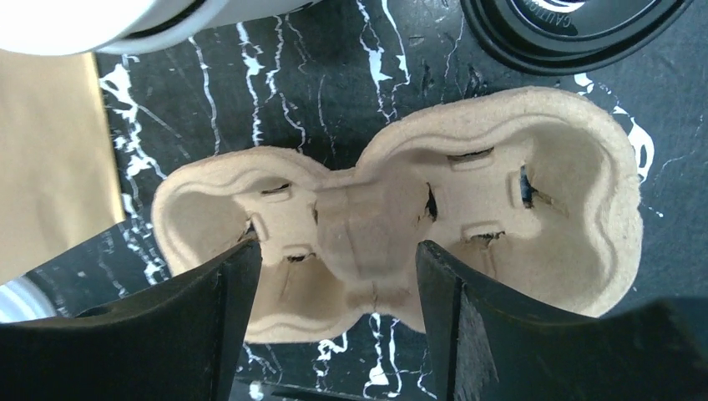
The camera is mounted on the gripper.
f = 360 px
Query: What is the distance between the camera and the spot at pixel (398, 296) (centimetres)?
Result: 17.0cm
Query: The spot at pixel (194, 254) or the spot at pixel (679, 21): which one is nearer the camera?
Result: the spot at pixel (679, 21)
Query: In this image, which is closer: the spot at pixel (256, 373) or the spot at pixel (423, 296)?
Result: the spot at pixel (423, 296)
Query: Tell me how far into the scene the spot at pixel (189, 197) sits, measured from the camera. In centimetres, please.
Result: 17.5cm
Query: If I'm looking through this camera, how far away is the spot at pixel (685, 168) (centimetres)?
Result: 16.3cm
